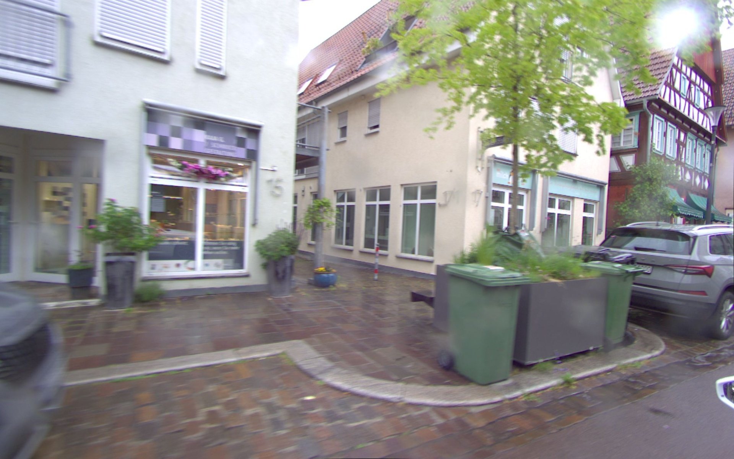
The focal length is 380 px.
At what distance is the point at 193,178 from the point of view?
21.4 feet

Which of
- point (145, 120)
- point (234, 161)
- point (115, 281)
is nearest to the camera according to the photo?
point (115, 281)

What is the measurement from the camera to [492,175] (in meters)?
9.82

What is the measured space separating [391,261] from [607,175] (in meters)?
9.64

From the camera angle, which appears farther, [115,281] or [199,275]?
[199,275]

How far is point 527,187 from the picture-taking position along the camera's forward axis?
1086 cm

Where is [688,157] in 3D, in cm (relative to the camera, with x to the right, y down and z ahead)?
(1457, -327, 1720)

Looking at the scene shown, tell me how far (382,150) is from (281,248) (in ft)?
19.6

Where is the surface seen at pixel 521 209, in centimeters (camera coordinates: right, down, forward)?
(438, -65, 1088)

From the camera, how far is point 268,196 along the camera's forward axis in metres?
7.24

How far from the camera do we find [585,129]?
427 centimetres

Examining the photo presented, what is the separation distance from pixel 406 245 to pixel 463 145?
3434 millimetres

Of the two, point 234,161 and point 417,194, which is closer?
point 234,161

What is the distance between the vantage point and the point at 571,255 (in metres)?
4.61

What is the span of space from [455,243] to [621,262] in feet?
15.1

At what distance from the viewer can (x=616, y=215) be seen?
14.3 meters

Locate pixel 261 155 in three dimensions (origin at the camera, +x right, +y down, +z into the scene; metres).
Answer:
(-2.05, -1.39, 7.09)

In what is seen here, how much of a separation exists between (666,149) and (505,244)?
15.6 metres

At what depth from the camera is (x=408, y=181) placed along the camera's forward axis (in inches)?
428

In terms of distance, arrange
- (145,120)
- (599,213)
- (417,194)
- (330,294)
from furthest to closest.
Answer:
(599,213)
(417,194)
(330,294)
(145,120)

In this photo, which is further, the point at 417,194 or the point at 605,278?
the point at 417,194

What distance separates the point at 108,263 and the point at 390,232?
24.2 ft

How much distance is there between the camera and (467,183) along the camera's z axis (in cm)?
926
